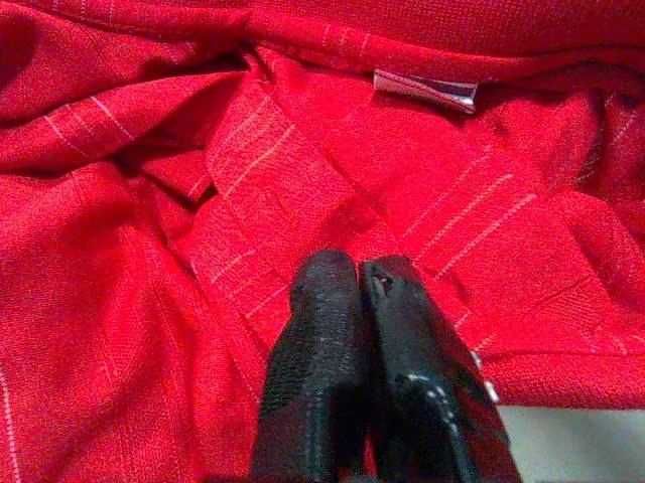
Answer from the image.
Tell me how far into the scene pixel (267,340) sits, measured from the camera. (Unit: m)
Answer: 0.102 m
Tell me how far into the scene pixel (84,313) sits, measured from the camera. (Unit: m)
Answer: 0.101 m
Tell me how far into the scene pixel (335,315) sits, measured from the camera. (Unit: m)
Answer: 0.069 m
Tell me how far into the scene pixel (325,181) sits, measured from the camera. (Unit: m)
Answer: 0.107 m
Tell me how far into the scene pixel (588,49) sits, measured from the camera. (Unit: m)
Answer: 0.101 m
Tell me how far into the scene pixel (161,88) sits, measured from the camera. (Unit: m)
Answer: 0.115 m
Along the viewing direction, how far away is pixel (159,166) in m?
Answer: 0.126 m
